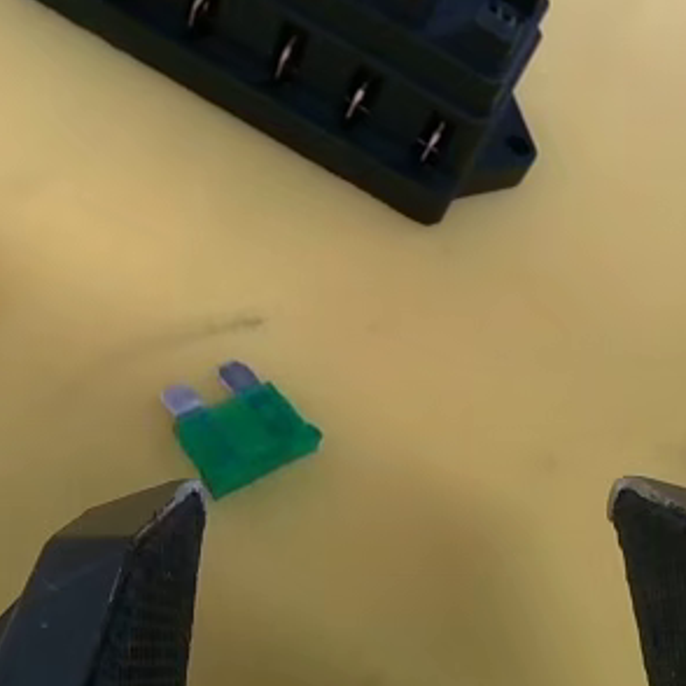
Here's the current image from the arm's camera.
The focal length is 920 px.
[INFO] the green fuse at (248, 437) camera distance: 127 mm
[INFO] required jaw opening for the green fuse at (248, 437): 17 mm
